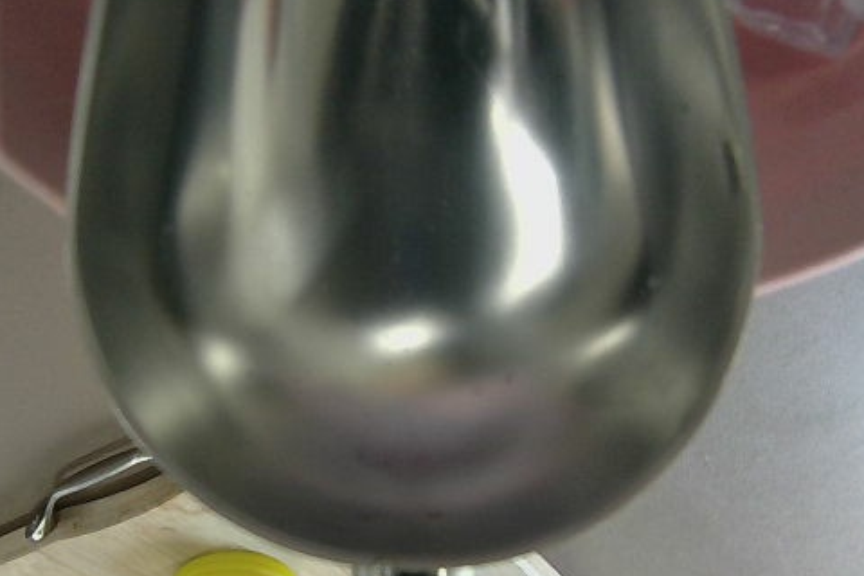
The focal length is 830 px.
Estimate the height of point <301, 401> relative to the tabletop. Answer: 12.9 centimetres
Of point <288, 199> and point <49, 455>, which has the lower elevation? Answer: Point <49, 455>
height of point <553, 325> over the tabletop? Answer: 12.3 centimetres
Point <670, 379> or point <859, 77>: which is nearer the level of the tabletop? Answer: Point <859, 77>
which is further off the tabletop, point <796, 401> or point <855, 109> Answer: Point <855, 109>
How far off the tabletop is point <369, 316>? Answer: 12.3 centimetres
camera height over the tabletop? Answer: 20.5 centimetres
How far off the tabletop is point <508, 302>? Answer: 12.2 centimetres
